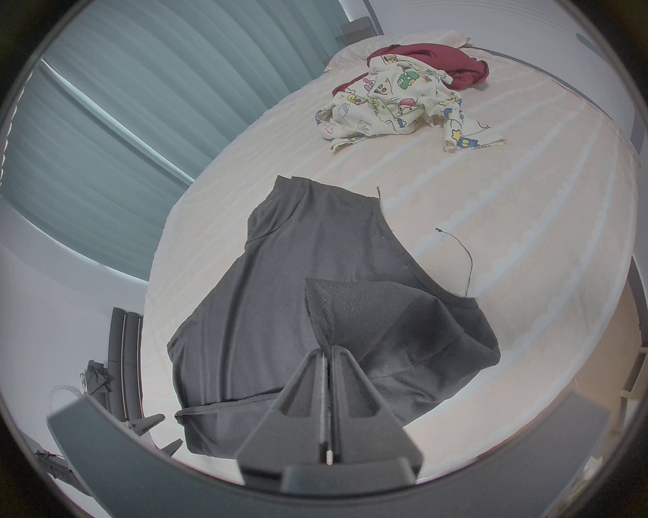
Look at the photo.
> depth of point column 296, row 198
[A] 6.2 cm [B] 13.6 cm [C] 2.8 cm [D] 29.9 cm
D
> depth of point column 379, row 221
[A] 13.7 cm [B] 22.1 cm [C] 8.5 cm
B
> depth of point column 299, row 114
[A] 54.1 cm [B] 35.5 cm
A
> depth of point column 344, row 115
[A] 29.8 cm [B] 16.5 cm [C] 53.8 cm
A
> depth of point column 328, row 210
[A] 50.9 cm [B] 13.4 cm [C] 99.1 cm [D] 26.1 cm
D
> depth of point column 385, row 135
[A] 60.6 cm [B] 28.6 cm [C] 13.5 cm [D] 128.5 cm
B
